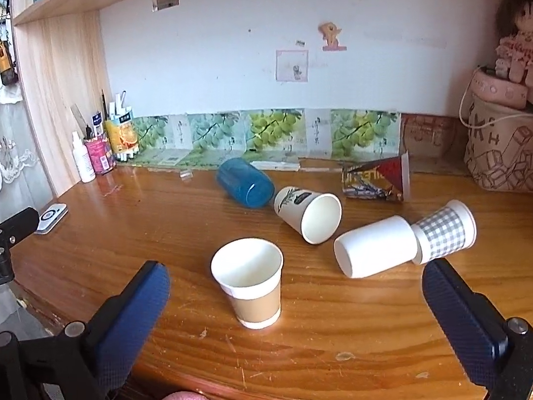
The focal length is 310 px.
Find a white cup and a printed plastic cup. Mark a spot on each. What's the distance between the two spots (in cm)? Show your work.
White cup: pixel (365, 251), depth ~ 33.8 cm
Printed plastic cup: pixel (447, 231), depth ~ 34.6 cm
Offset across the image ~ 11.1 cm
Depth offset = 34.6 - 33.8 = 0.8 cm
Straight-line distance = sqrt(offset across the image**2 + depth offset**2) = sqrt(11.1**2 + 0.8**2) = 11.1 cm
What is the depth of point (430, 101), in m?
0.60
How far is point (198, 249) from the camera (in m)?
0.43
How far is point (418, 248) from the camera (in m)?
0.35
